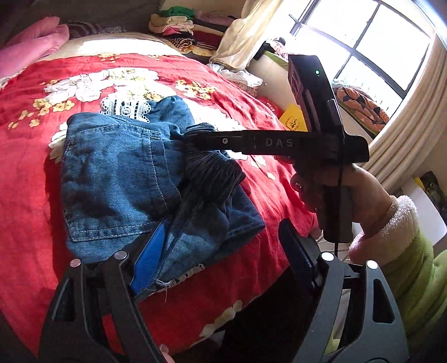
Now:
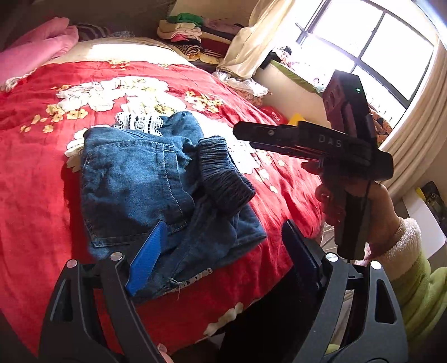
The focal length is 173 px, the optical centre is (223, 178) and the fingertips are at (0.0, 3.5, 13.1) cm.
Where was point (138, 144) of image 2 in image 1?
[123, 128]
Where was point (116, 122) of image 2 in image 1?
[101, 108]
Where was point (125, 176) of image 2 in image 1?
[106, 161]
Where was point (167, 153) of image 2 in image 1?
[154, 140]
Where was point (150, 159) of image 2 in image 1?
[135, 144]
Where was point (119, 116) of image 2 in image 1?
[104, 101]
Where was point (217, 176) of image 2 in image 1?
[204, 163]
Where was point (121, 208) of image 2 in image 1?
[102, 197]
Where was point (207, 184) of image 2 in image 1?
[194, 173]
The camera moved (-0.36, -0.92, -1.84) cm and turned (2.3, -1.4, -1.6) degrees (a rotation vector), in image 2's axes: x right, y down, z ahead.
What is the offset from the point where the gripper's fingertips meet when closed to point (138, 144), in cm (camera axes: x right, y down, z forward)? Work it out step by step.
Match in image 1: (123, 128)
Lens distortion: too large to triangulate
Depth by eye ≈ 15.5 cm
Right of the camera ≈ -8.4 cm
Down from the camera ≈ -3.4 cm
Offset = (right, down, depth) - fingertips = (-8.4, -3.4, 15.5) - (0.0, 3.5, 13.1) = (-8.4, -6.9, 2.4) cm
If I closed now, would that point be between the fingertips? no
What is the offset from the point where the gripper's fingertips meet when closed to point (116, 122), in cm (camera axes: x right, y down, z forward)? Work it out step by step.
Match in image 1: (101, 108)
Lens distortion: too large to triangulate
Depth by eye ≈ 17.8 cm
Right of the camera ≈ -13.4 cm
Down from the camera ≈ -7.0 cm
Offset = (right, down, depth) - fingertips = (-13.4, -7.0, 17.8) - (0.0, 3.5, 13.1) = (-13.4, -10.5, 4.7) cm
If I closed now, would that point be between the fingertips? no
